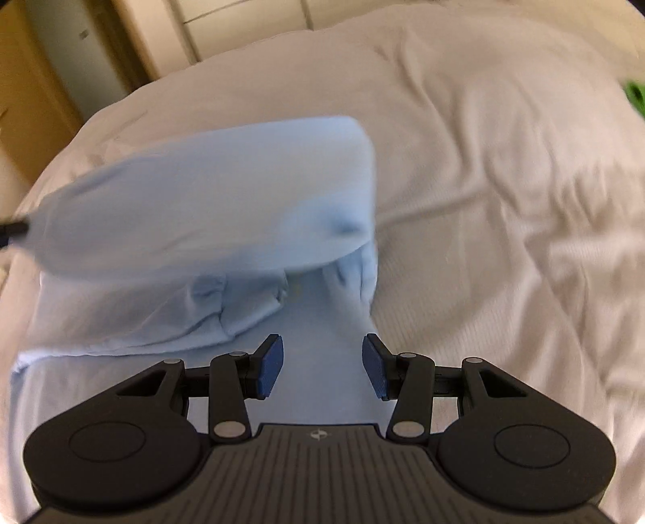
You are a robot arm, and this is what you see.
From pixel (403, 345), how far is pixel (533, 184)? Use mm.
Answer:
Best guess: 230 millimeters.
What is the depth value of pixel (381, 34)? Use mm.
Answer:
It's about 503 millimeters away.
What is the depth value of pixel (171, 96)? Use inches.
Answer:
That's 24.7 inches.
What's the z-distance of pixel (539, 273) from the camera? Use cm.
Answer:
About 19.8 centimeters from the camera.
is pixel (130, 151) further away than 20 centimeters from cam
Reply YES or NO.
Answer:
YES
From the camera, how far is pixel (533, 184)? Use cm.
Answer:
About 24.7 centimeters.
